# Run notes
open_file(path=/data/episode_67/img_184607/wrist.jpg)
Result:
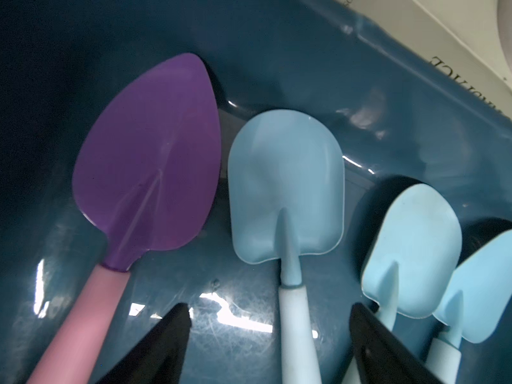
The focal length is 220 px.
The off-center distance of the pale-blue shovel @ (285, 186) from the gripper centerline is one centimetre right.
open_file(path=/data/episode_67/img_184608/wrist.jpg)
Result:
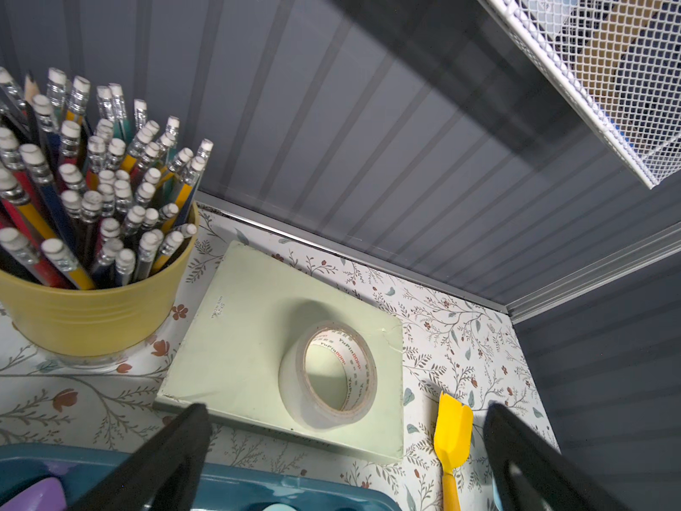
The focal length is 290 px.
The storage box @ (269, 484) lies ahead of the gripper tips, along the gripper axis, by six centimetres.
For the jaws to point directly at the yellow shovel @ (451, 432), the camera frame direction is down.
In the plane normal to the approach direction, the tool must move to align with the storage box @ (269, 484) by six centimetres left and seventeen centimetres down.
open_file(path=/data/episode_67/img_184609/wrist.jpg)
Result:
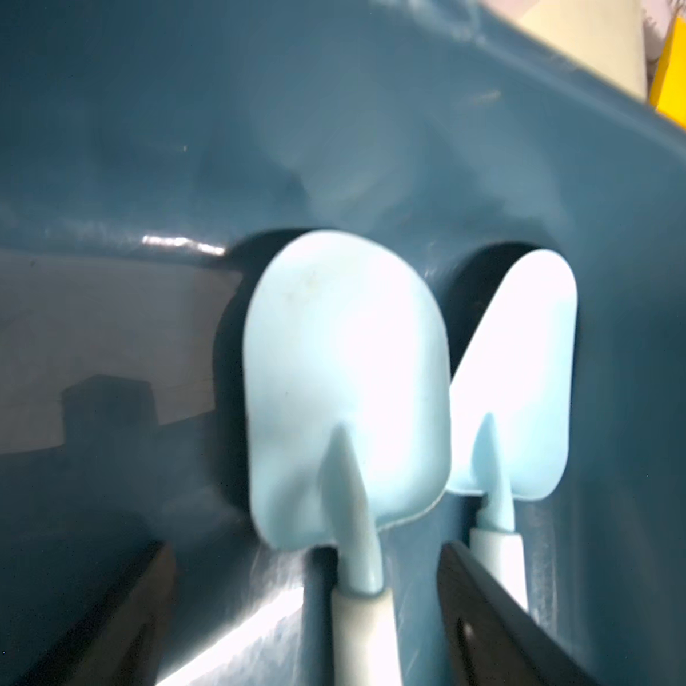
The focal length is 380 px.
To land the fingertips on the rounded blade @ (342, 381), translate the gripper one centimetre right, two centimetres up and four centimetres forward.
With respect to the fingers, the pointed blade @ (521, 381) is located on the right.
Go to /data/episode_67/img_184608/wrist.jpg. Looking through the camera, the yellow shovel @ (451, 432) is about forty-two centimetres away.
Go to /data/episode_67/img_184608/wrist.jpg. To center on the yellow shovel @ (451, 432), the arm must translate right.
